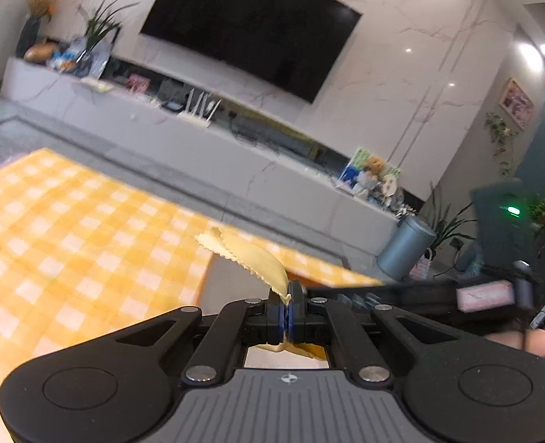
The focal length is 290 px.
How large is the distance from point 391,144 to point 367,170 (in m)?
0.28

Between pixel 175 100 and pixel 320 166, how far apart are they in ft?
3.70

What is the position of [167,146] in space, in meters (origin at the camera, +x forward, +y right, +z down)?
(1.733, -0.655, -0.464)

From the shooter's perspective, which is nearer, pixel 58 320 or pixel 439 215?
pixel 58 320

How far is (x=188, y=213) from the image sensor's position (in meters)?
0.59

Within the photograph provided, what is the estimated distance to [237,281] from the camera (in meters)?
0.38

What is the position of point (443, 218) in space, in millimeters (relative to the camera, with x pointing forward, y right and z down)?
(2165, 1402, -26)

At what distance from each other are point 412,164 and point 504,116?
109.7cm

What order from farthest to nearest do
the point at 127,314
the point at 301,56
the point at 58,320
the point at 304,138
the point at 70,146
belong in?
the point at 304,138 > the point at 301,56 > the point at 70,146 > the point at 127,314 > the point at 58,320

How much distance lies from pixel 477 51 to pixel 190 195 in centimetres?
240.0

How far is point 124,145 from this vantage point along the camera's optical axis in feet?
5.62

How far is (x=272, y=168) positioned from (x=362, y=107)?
0.78m

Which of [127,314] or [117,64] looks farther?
[117,64]

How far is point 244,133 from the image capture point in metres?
1.96

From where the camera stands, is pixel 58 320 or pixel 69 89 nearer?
pixel 58 320

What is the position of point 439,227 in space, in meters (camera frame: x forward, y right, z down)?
(2.162, 1.352, 0.045)

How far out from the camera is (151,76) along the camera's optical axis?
1.79 meters

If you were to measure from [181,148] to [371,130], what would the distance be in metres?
1.30

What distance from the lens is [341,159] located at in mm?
2081

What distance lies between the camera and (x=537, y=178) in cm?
216.7

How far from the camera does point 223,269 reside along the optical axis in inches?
14.87

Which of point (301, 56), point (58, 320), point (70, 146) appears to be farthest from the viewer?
point (301, 56)

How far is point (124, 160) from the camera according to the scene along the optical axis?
1.60 m
